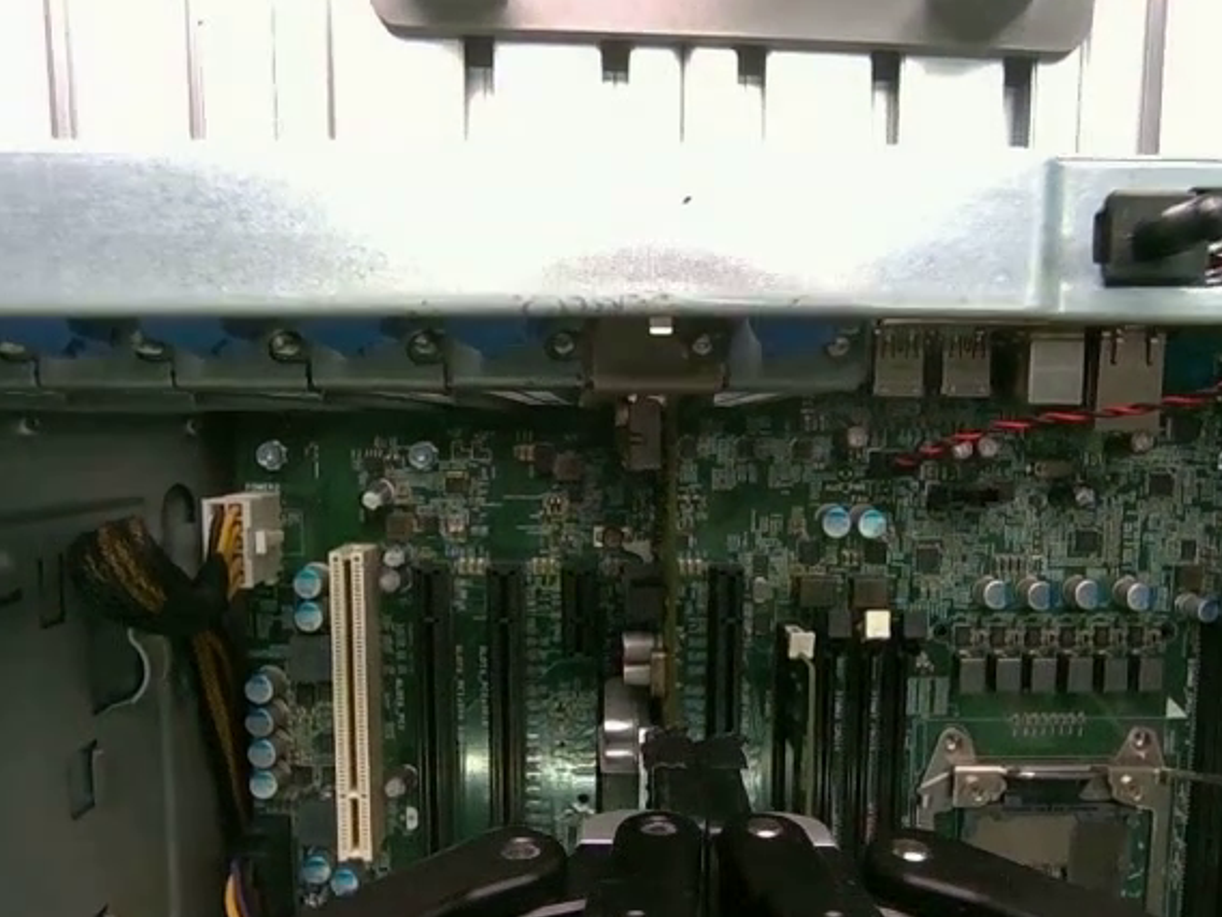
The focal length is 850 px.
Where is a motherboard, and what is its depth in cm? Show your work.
Pixel: (943, 638)
Endpoints: (245, 632), (1202, 645)
Span in pixels = √((1202 − 245)² + (645 − 632)²) = 957 px
Actual span ≈ 27.6 cm
Distance = focal length × actual span / span in pixels = 850 × 27.6 / 957 = 24.5 cm
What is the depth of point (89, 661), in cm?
18.2
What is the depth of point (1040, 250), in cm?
8.5
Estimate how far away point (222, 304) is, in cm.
8.4
